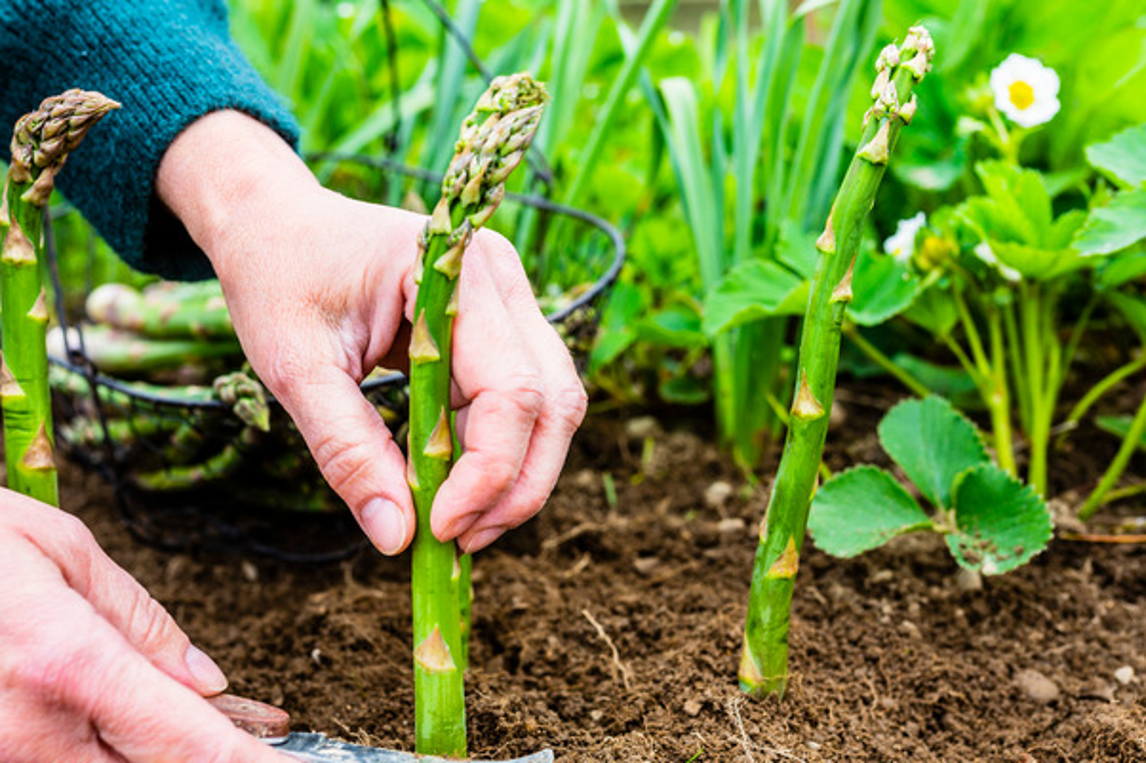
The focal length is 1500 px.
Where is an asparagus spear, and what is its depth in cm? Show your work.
Position in the image: (431, 400)
Edge pixels: (419, 748), (493, 80)
Apparent size = √((493 − 419)² + (748 − 80)²) = 672 px
True size ≈ 18.6 cm
Depth = focal length × true size ÷ apparent size = 1500 × 18.6 ÷ 672 = 41.5 cm
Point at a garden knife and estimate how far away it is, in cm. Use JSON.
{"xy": [375, 756], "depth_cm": 41.9}
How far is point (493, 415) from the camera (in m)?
0.41
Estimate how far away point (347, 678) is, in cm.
52.8
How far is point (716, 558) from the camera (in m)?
0.60
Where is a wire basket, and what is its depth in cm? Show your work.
Position in the image: (212, 430)
Edge pixels: (58, 430), (594, 316)
Apparent size = √((594 − 58)² + (430 − 316)²) = 548 px
True size ≈ 23.3 cm
Depth = focal length × true size ÷ apparent size = 1500 × 23.3 ÷ 548 = 63.8 cm
